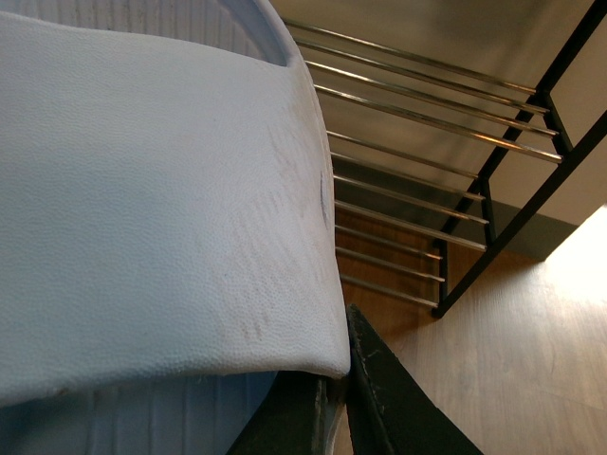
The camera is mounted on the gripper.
Depth of point column 543, row 428 from the viewer in centimetres?
57.5cm

Estimate the real-world distance between point column 440, row 308 and point column 522, row 270. In centimetres, please.
24.0cm

How far from point column 425, row 418 is point column 388, row 435 in centimetres?
0.8cm

nearer the camera? point column 522, row 270 or point column 388, row 435
point column 388, row 435

How much depth separates point column 250, row 345 from point column 440, row 308 in centimetres?
60.0cm

Is point column 425, row 418 less than 9cm from the camera?
yep

Distance of point column 125, row 155 from the lens in centimetres?
6.5cm

How far is point column 125, row 155 to point column 543, row 428 in centimetres?
72.1cm

